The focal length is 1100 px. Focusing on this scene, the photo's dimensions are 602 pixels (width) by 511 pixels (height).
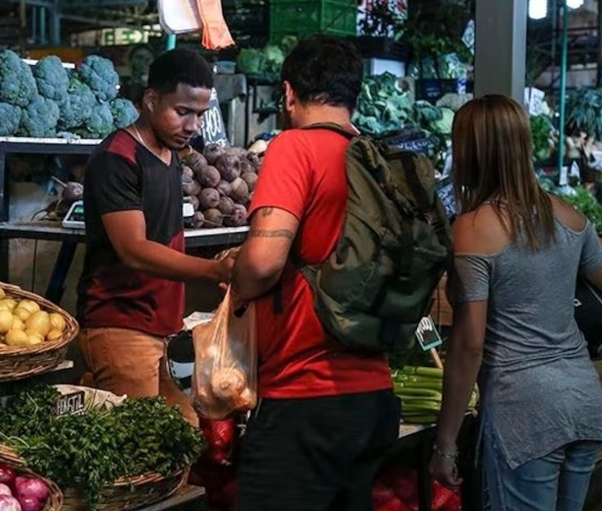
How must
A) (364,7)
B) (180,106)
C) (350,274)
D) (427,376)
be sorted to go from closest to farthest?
(350,274) < (180,106) < (427,376) < (364,7)

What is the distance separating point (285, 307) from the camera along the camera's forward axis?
2.93 meters

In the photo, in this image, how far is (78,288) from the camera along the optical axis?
404 centimetres

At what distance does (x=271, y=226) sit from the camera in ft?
9.13

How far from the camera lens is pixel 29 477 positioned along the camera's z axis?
3.28m

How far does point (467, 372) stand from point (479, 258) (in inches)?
13.4

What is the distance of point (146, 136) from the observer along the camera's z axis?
154 inches

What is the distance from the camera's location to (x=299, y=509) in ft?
9.56

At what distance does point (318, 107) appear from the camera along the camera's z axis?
9.73ft

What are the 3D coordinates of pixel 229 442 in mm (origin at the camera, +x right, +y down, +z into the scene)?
(-289, 752, 4392)

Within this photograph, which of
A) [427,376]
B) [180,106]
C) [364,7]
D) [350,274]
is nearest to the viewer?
[350,274]

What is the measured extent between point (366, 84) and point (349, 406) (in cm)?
589

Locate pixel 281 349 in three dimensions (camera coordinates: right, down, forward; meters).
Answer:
(-0.05, 0.25, 2.94)

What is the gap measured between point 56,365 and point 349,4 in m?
6.66

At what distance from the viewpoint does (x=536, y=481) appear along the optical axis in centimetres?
325

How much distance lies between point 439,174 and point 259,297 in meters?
4.55

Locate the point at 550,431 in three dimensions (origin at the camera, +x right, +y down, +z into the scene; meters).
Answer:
(0.73, 0.51, 3.21)

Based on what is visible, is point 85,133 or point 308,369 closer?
point 308,369

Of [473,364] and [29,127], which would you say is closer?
[473,364]

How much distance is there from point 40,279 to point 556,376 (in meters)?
3.12

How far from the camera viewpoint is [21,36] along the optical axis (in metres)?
16.6

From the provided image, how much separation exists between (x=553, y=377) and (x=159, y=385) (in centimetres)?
160

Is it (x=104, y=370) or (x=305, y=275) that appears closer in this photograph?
(x=305, y=275)
